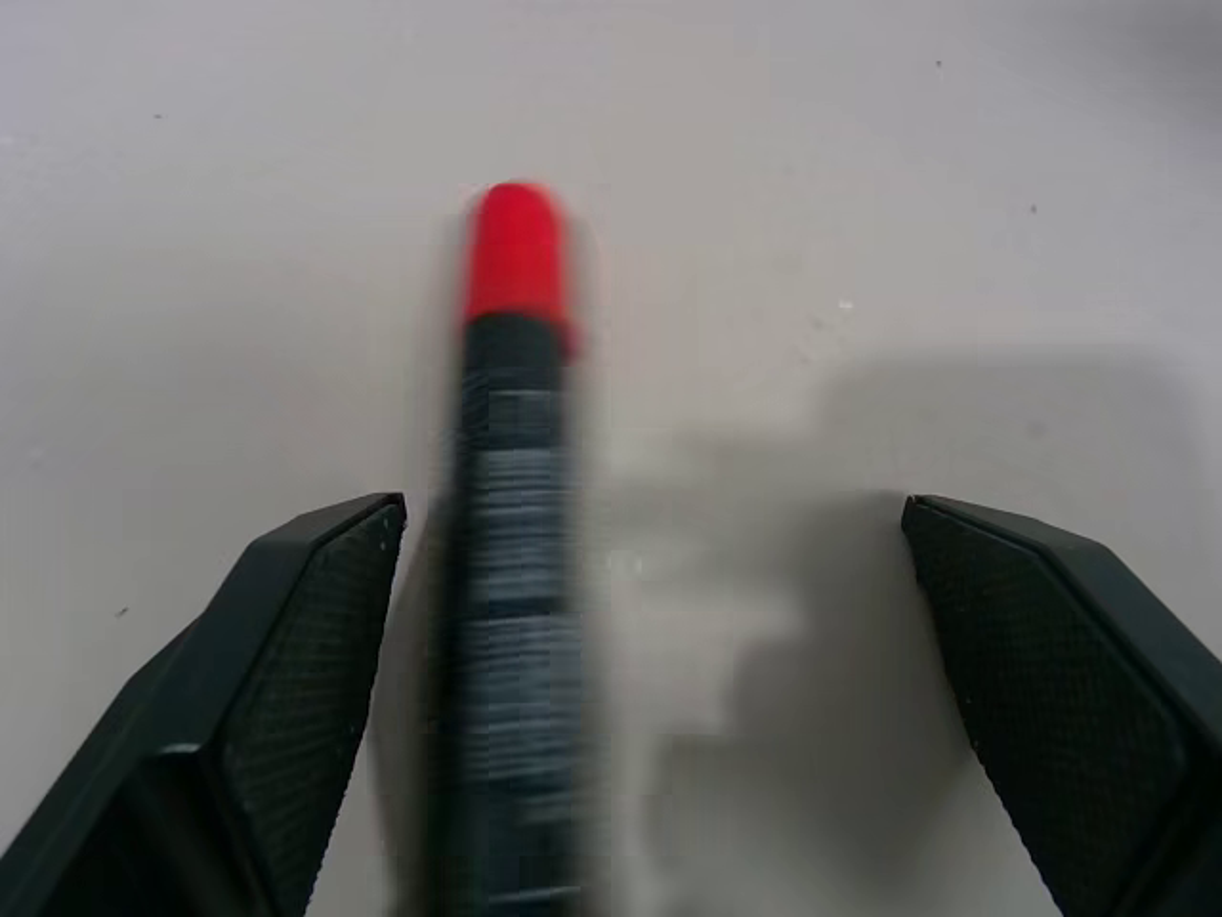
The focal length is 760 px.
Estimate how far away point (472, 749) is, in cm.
7.8
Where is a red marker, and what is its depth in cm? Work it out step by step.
Position in the image: (512, 554)
Edges: (444, 548), (574, 553)
Apparent span = sqrt((574 - 444)^2 + (553 - 548)^2) = 130 px
Actual span: about 1.6 cm
Depth = focal length * actual span / apparent span = 760 * 1.6 / 130 = 9.4 cm
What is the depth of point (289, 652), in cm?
6.6
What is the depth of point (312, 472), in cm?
10.7
